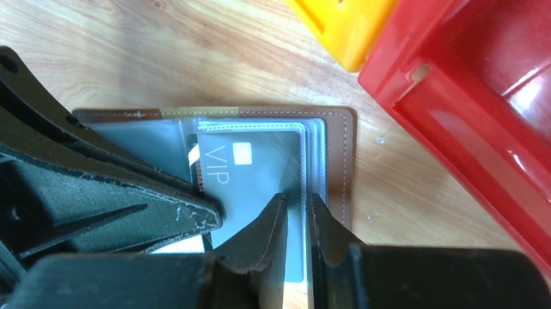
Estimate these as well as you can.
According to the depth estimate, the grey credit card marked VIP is 15 centimeters from the camera.
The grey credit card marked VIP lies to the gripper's left.
